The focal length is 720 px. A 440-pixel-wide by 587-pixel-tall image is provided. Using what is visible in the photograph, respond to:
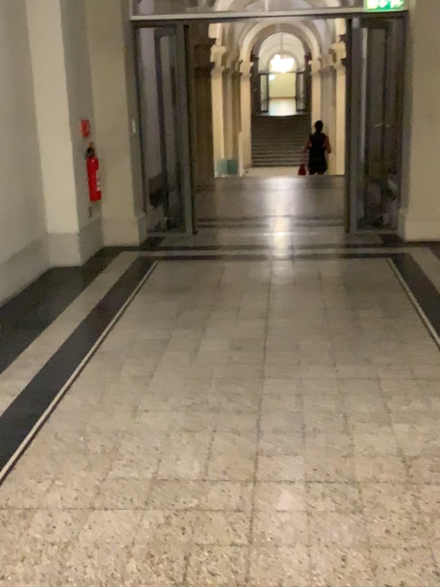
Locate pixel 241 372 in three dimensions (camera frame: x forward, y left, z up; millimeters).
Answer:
(3909, -115, -422)

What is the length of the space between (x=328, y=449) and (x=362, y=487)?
30 cm

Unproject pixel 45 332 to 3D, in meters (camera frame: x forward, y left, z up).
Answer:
(4.63, 1.10, -0.24)

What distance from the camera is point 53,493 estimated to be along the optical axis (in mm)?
2841

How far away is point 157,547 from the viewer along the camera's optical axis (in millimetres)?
2500

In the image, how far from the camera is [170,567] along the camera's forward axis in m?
2.40

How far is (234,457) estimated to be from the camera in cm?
306

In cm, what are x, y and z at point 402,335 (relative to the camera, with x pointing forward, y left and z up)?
(433, -109, -25)

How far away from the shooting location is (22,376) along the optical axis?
3.96 m

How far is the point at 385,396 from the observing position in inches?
140

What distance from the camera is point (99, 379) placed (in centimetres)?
388

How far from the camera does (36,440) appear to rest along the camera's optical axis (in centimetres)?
326

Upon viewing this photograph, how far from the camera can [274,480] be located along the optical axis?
9.43 ft
